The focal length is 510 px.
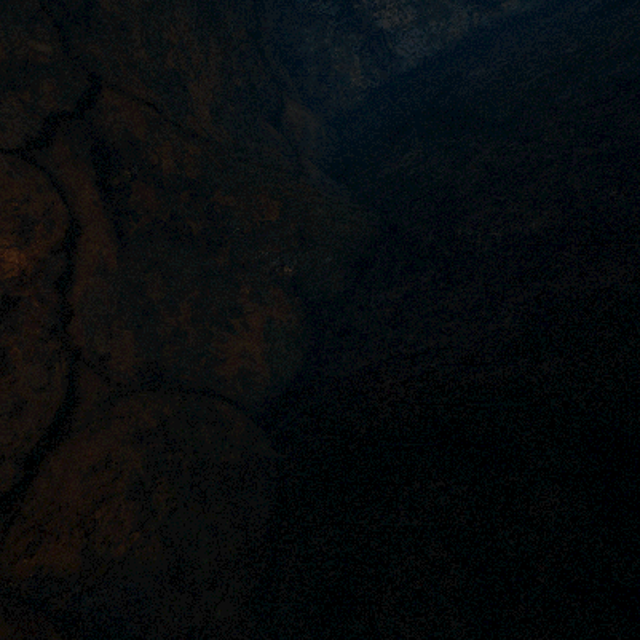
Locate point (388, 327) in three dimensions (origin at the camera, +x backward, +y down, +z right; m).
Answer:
(-3.68, 0.03, 0.46)

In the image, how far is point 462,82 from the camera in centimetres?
642

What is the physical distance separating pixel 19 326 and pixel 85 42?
2.53m

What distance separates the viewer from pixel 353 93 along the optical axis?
861 centimetres

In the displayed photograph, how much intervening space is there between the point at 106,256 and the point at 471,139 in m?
3.80

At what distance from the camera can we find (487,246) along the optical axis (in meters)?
3.69

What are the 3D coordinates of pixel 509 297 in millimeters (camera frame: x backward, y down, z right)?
(-3225, -156, 1116)

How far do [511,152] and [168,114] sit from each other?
298 centimetres

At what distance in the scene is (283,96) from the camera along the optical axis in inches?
281

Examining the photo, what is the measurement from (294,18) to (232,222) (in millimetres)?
5520

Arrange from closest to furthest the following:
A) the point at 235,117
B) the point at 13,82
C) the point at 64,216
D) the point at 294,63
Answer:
1. the point at 64,216
2. the point at 13,82
3. the point at 235,117
4. the point at 294,63

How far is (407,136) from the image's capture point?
20.3ft

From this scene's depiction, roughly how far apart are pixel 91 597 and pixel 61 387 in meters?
0.98

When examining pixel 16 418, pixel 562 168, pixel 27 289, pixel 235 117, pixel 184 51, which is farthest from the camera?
pixel 235 117

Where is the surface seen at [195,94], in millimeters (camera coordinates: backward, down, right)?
(-5288, -2506, -1379)

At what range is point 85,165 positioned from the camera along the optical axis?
339 cm

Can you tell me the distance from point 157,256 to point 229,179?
109cm

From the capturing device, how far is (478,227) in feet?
12.6

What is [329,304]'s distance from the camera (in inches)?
169

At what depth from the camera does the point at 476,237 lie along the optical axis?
12.4 ft

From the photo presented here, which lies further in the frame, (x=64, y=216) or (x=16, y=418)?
(x=64, y=216)

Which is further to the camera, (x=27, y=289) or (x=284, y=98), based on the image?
(x=284, y=98)
